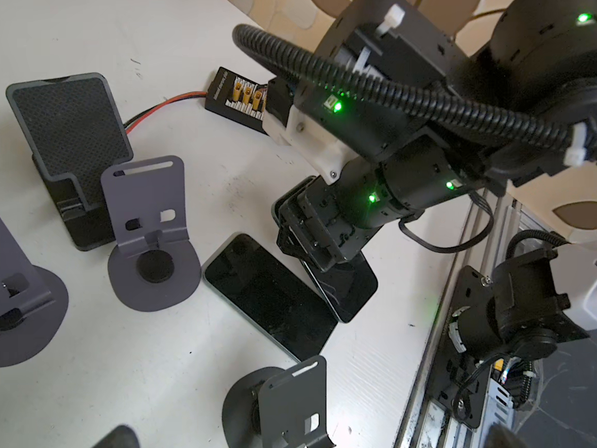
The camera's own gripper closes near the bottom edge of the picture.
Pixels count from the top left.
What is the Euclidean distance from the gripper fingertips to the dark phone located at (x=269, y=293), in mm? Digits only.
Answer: 283
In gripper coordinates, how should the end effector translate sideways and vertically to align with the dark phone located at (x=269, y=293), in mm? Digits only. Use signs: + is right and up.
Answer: -47, -122
